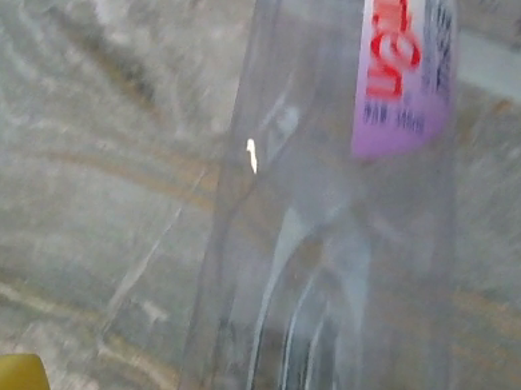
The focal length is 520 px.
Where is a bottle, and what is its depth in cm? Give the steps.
Pixel: (337, 257)
Edge pixels: (219, 176), (453, 183)
Size in the image = sqrt((453 - 219)^2 + (183 - 176)^2) = 234 px
True size ≈ 7.0 cm
Depth = focal length * true size / size in the image = 520 * 7.0 / 234 = 15.6 cm
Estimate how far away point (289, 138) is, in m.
0.164
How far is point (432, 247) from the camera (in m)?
0.148
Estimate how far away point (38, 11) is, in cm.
19.1
